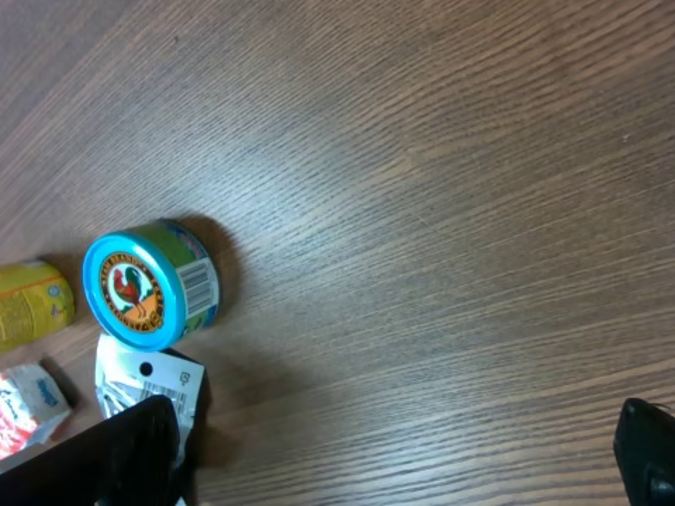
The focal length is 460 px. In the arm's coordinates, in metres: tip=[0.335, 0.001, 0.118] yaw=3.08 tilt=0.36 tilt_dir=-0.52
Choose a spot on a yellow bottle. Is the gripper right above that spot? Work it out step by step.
Yellow bottle: at (11, 301)
Going straight down, the gripper lands at: (486, 256)
Gap right in the picture ≈ -0.291 m
Gap up in the picture ≈ -0.050 m
Picture right, in the arm's axes = (cos(yaw), sin(yaw)) = (cos(3.08), sin(3.08)) = (-0.998, 0.062)
Picture up, in the arm's axes = (-sin(yaw), cos(yaw)) = (-0.062, -0.998)
Move = gap right × picture right + gap up × picture up = -0.291 × (-0.998, 0.062) + (-0.050) × (-0.062, -0.998) = (0.294, 0.032) m
Goal = tip + move = (0.335, 0.001) + (0.294, 0.032) = (0.629, 0.033) m
Length of the move = √(0.294² + 0.032²) = 0.296 m
Lined up (within 0.02 m)? 0.296 ≥ 0.02, so no
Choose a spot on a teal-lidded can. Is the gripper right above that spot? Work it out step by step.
Teal-lidded can: at (149, 273)
Going straight down, the gripper lands at: (486, 256)
Gap right in the picture ≈ -0.175 m
Gap up in the picture ≈ -0.019 m
Picture right, in the arm's axes = (cos(yaw), sin(yaw)) = (cos(3.08), sin(3.08)) = (-0.998, 0.062)
Picture up, in the arm's axes = (-sin(yaw), cos(yaw)) = (-0.062, -0.998)
Move = gap right × picture right + gap up × picture up = -0.175 × (-0.998, 0.062) + (-0.019) × (-0.062, -0.998) = (0.176, 0.008) m
Goal = tip + move = (0.335, 0.001) + (0.176, 0.008) = (0.511, 0.009) m
Length of the move = √(0.176² + 0.008²) = 0.176 m
Lined up (within 0.02 m)? 0.176 ≥ 0.02, so no
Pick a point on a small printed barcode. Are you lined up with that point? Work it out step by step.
Small printed barcode: at (198, 287)
Going straight down, the gripper lands at: (486, 256)
Gap right in the picture ≈ -0.156 m
Gap up in the picture ≈ -0.030 m
Picture right, in the arm's axes = (cos(yaw), sin(yaw)) = (cos(3.08), sin(3.08)) = (-0.998, 0.062)
Picture up, in the arm's axes = (-sin(yaw), cos(yaw)) = (-0.062, -0.998)
Move = gap right × picture right + gap up × picture up = -0.156 × (-0.998, 0.062) + (-0.030) × (-0.062, -0.998) = (0.158, 0.020) m
Goal = tip + move = (0.335, 0.001) + (0.158, 0.020) = (0.493, 0.021) m
Length of the move = √(0.158² + 0.020²) = 0.159 m
Lined up (within 0.02 m)? 0.159 ≥ 0.02, so no
